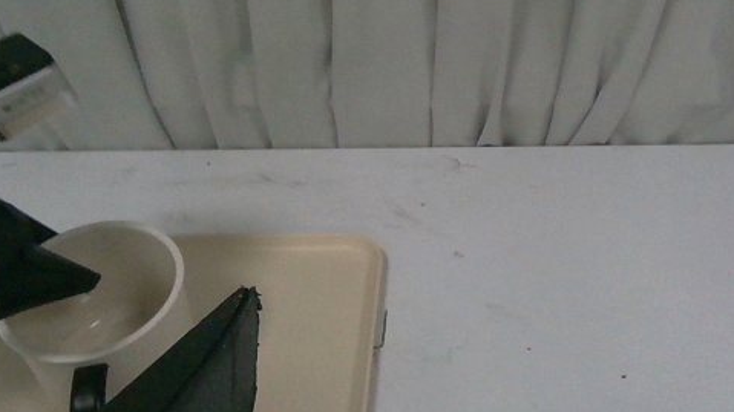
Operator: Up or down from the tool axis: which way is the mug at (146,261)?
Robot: down
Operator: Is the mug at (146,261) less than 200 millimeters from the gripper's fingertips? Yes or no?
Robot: no
